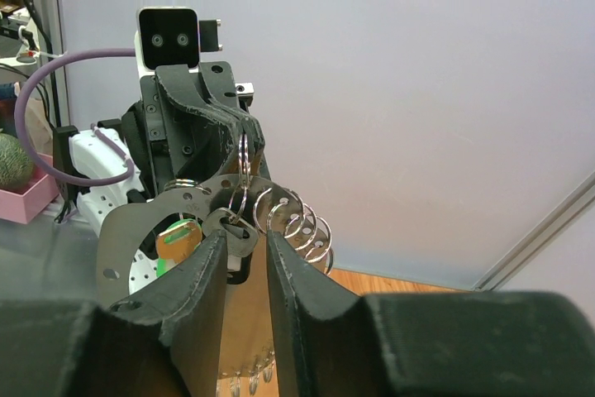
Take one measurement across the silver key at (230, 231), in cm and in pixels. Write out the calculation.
Physical size: about 2.5 cm
Edge pixels: (209, 215), (253, 250)
Size in the image = sqrt((253 - 209)^2 + (250 - 215)^2) = 56 px
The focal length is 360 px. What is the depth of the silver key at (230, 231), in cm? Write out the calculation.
Distance = focal length * physical size / size in the image = 360 * 2.5 / 56 = 16.1 cm
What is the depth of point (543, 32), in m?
0.540
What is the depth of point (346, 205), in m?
0.758
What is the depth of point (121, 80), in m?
0.607
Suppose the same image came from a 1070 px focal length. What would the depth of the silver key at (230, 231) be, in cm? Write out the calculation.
Distance = focal length * physical size / size in the image = 1070 * 2.5 / 56 = 47.8 cm
